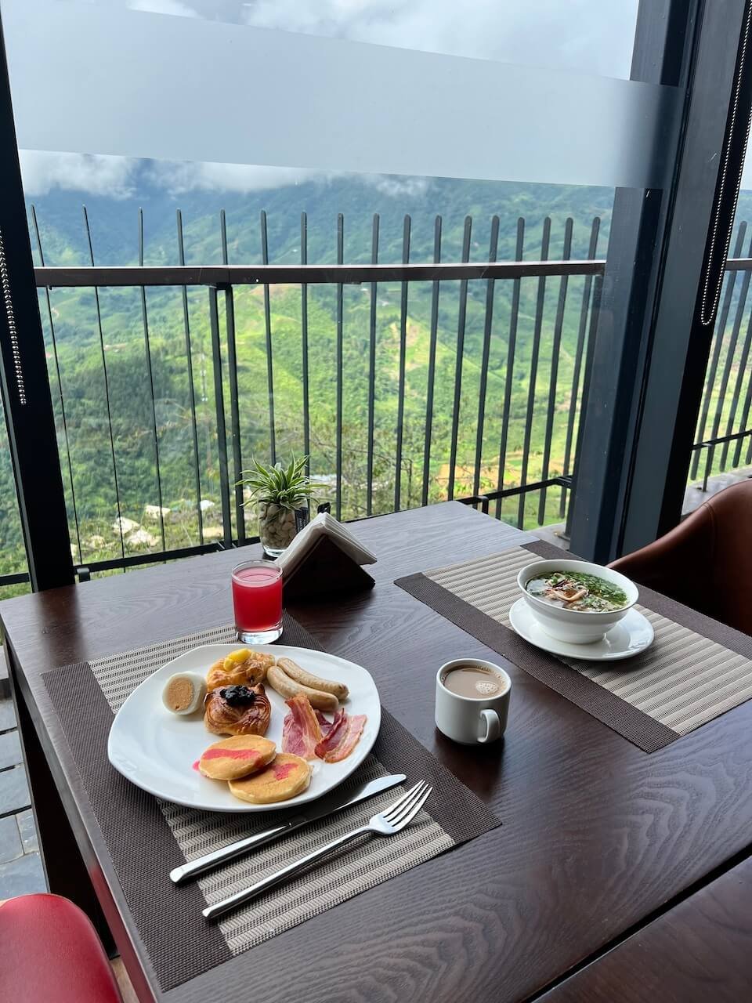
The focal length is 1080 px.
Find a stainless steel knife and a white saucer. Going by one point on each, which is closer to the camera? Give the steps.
Stainless steel knife: at (286, 826), depth: about 90.6 cm
White saucer: at (594, 652), depth: about 116.8 cm
Compare the depths: 90.6 < 116.8
Closer to the camera: stainless steel knife
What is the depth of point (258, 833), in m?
0.904
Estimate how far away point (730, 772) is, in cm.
98.9
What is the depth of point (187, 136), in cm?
156.3
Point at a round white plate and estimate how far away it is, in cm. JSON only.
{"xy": [188, 737], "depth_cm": 100.7}
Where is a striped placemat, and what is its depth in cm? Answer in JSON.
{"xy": [204, 831], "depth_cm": 90.5}
